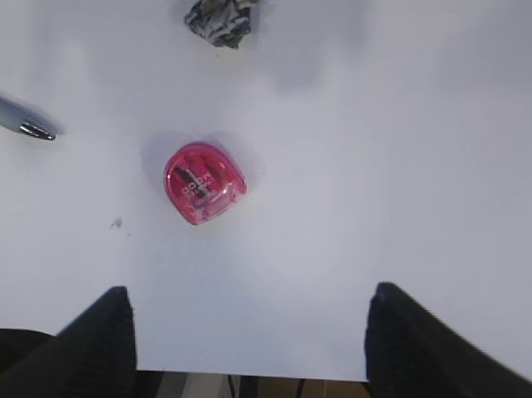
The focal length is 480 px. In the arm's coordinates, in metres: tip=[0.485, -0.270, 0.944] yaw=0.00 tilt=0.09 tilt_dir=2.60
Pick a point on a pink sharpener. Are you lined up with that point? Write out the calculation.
Pink sharpener: pixel (205, 184)
Where the gripper would land: (262, 143)
Gap right in the image ≈ -0.029 m
Gap up in the image ≈ -0.018 m
Image right, in the arm's axes = (cos(yaw), sin(yaw)) = (cos(0.00), sin(0.00)) = (1.000, 0.000)
Image up, in the arm's axes = (-sin(yaw), cos(yaw)) = (0.000, 1.000)
Move = gap right × image right + gap up × image up = -0.029 × (1.000, 0.000) + (-0.018) × (0.000, 1.000) = (-0.029, -0.018) m
Target = tip + move = (0.485, -0.270) + (-0.029, -0.018) = (0.456, -0.288) m
Distance to move = √((-0.029)² + (-0.018)²) = 0.034 m
Lined up (within 0.02 m)? 0.034 ≥ 0.02, so no
